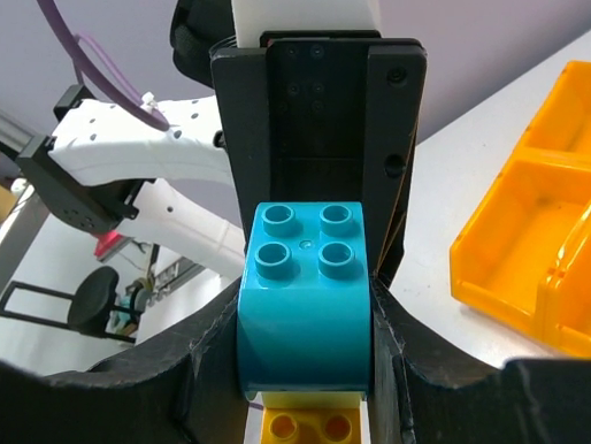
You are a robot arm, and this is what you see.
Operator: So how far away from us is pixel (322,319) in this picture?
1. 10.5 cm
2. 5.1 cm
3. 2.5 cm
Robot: 1.
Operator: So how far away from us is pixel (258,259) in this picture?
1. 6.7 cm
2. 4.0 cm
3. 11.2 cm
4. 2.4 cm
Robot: 3.
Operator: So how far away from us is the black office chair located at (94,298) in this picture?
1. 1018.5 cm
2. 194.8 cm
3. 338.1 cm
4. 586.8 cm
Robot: 2.
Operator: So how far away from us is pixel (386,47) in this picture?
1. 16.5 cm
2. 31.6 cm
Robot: 1.
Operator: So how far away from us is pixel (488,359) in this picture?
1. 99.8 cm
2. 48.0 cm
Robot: 2.
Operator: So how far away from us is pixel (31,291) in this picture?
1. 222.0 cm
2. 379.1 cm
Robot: 1.
